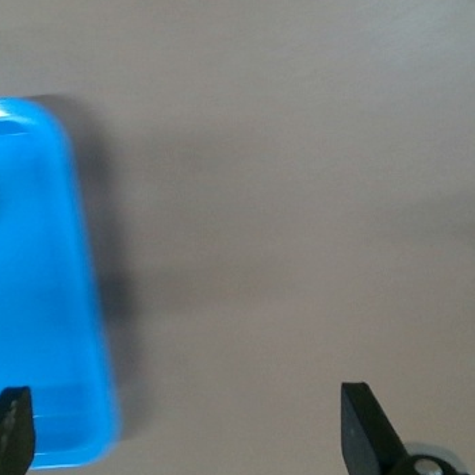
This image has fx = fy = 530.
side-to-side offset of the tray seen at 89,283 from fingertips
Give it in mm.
left 74

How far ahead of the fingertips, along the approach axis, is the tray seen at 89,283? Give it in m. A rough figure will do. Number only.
0.18

